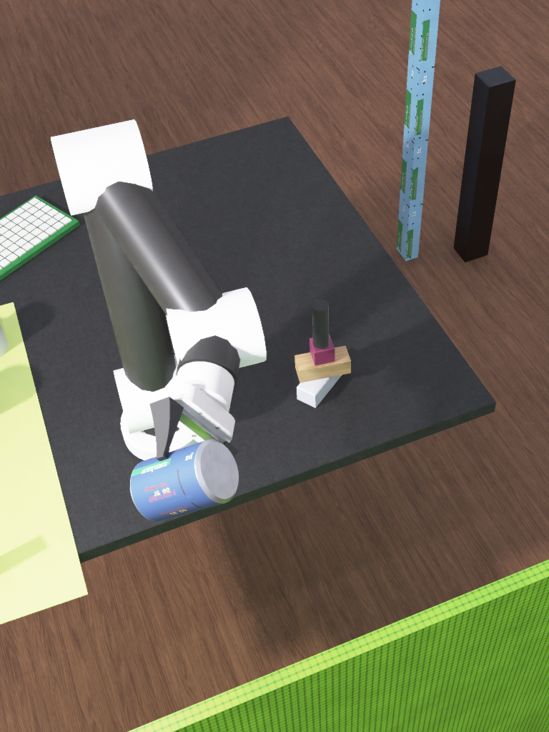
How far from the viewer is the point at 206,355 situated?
115.8 centimetres

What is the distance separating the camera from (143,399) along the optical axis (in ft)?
4.533

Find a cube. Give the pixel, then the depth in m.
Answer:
(322, 353), 1.475 m

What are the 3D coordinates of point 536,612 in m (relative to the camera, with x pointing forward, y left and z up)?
(1.247, -0.346, -0.326)

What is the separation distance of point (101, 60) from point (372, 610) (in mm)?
2631

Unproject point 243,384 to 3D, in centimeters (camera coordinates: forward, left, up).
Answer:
(155.9, 5.1, -3.0)

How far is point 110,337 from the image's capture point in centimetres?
164.5

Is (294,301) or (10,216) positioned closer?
(294,301)

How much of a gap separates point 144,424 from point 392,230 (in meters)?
1.857

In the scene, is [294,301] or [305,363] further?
[294,301]

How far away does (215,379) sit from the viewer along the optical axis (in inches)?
45.05

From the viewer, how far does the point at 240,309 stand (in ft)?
3.897

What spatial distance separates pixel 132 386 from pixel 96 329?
308 millimetres

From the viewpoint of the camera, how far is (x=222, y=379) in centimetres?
115.1

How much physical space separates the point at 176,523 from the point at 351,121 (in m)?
2.420

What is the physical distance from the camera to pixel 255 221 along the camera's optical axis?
182.8 centimetres

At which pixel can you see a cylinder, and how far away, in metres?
(320,324), 1.430 metres

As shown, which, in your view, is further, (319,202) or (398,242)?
(398,242)

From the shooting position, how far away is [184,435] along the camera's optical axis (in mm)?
1451
